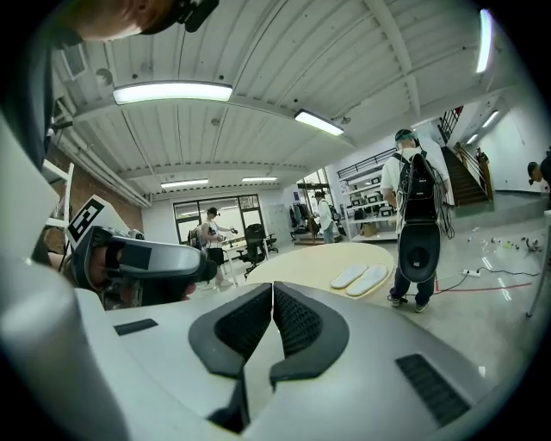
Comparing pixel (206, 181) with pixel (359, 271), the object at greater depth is pixel (206, 181).
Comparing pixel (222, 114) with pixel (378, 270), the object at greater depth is pixel (222, 114).
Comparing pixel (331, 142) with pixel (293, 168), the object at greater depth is pixel (293, 168).
